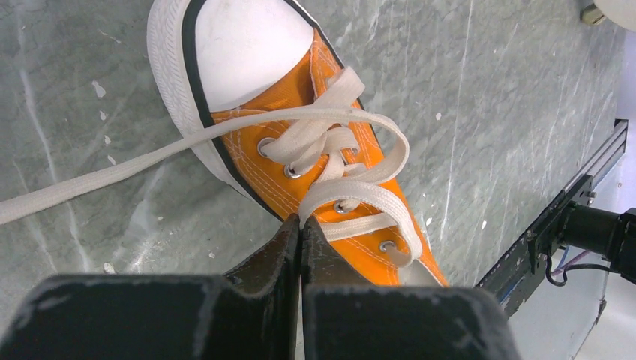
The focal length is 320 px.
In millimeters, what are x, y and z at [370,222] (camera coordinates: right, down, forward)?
(26, 20, 157)

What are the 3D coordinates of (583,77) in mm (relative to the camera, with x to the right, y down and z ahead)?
(369, -144, 443)

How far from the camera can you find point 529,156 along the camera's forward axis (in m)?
0.392

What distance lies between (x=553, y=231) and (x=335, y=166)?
0.473 m

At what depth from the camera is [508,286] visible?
436mm

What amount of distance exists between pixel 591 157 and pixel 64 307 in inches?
27.60

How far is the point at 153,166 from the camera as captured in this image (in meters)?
0.154

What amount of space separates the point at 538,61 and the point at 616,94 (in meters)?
0.316

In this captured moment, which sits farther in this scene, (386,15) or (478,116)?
(478,116)

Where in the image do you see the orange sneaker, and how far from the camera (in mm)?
[300,161], 143 mm

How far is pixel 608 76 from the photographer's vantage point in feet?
1.646

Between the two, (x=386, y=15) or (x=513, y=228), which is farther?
(x=513, y=228)

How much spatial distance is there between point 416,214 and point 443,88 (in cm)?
10.9

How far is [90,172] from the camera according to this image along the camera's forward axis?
0.460ft

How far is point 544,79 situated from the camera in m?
0.373

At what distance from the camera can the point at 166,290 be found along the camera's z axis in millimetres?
34

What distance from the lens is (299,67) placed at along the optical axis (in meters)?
0.139

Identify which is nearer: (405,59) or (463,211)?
(405,59)
